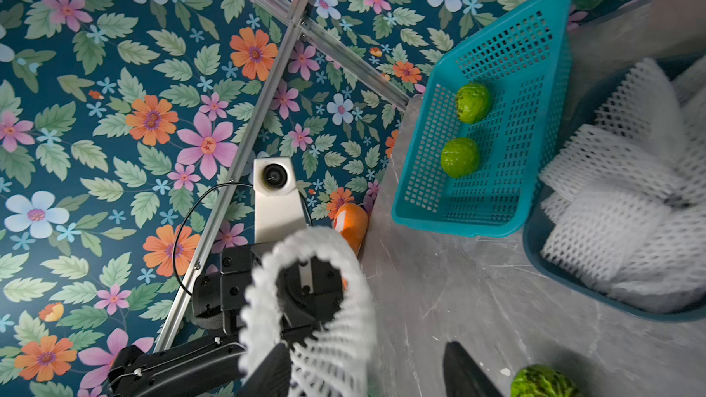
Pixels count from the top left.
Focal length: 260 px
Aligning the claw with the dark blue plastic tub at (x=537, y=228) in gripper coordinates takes 0.22 m to the right and 0.08 m down.
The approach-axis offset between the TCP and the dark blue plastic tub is 0.22 m.
